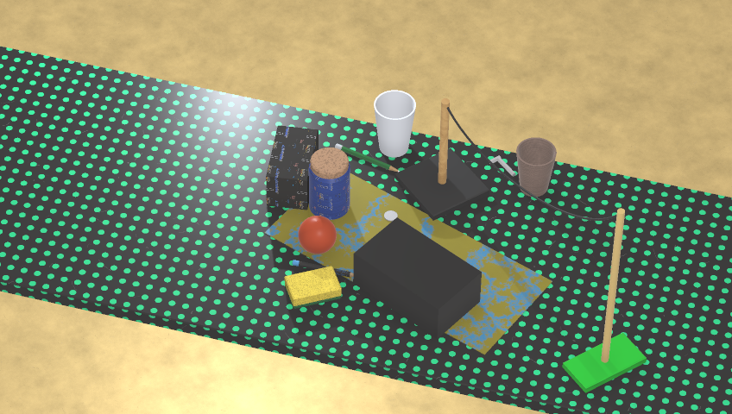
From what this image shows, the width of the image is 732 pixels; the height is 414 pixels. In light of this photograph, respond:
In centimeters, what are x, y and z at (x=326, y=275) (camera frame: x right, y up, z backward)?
(-6.7, -11.7, -489.4)

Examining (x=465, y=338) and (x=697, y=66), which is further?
(x=697, y=66)

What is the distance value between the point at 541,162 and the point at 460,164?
145 mm

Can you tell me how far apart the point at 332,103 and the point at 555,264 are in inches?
50.61

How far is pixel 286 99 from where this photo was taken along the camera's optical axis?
20.144 ft

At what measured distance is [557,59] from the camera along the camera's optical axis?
6.23m

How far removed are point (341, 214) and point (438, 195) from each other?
0.577 feet

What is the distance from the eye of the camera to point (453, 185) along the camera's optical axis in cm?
505.8

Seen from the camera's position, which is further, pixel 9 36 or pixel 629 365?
pixel 9 36

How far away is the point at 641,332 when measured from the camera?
484.9 centimetres

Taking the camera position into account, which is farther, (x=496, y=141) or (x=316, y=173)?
(x=496, y=141)

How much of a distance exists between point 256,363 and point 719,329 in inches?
44.54

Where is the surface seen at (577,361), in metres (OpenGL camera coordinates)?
(0.353, -0.258, -4.783)

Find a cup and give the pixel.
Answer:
(535, 165)

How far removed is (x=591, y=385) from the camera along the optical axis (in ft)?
15.59

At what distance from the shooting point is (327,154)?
4960 mm

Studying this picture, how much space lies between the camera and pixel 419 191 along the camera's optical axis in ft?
16.56

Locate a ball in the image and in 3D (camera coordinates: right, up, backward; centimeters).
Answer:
(317, 235), at (-8.4, -4.8, -491.4)

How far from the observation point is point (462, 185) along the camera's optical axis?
16.594 feet
